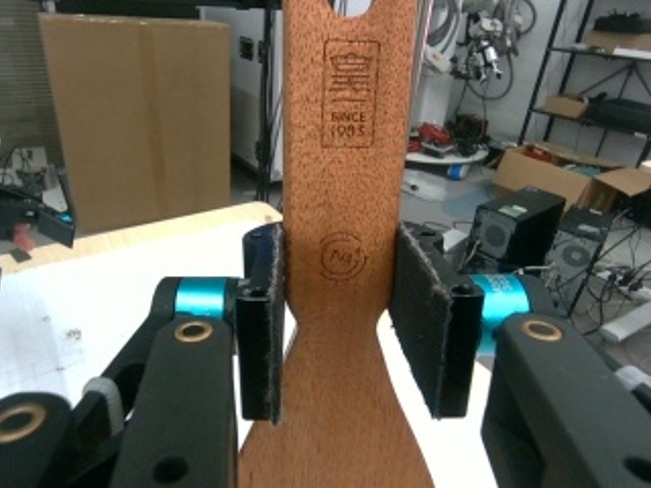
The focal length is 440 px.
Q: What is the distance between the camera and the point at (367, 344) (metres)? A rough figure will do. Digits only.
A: 0.1
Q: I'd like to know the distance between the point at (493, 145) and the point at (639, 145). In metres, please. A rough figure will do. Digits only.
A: 0.8
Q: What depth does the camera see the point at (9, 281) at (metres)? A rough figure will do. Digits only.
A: 0.6
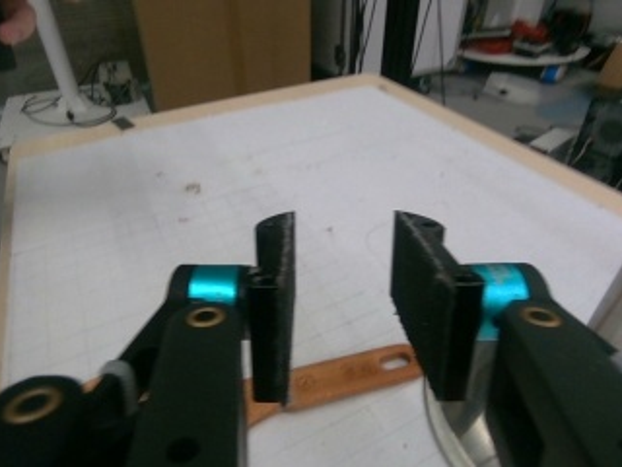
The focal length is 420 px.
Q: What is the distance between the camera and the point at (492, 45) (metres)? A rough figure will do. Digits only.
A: 2.6
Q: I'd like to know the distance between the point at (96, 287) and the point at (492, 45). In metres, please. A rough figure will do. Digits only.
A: 2.9
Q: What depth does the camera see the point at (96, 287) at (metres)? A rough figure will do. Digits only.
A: 0.3
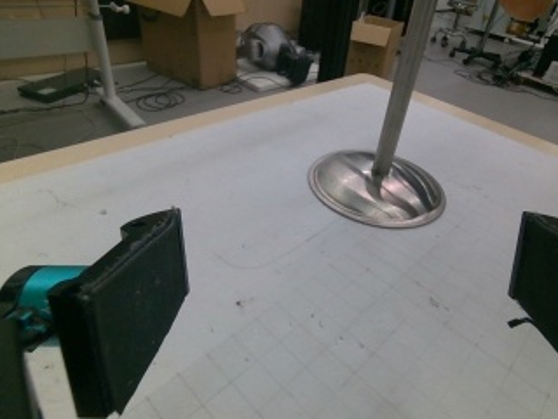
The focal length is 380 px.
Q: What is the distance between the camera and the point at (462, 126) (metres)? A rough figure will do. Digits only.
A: 0.6
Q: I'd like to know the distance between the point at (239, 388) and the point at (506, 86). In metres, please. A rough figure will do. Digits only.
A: 3.8
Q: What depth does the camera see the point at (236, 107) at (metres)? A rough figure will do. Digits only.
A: 0.6
